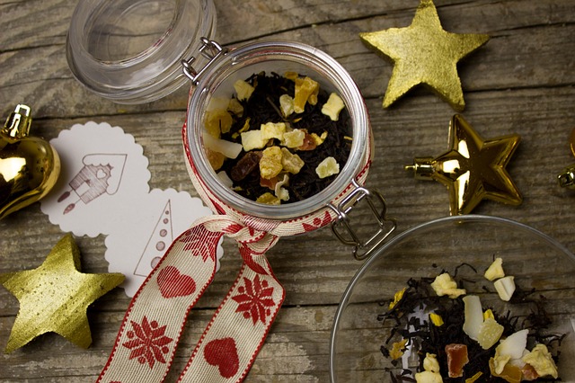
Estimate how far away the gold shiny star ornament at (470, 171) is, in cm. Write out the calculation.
Edges: (405, 166), (507, 165)
Actual size ~ 5.3 cm
Apparent size = sqrt((507 - 405)**2 + (166 - 165)**2) = 102 px
Focal length ~ 980 px
Depth = focal length * actual size / apparent size = 980 * 5.3 / 102 = 50.9 cm
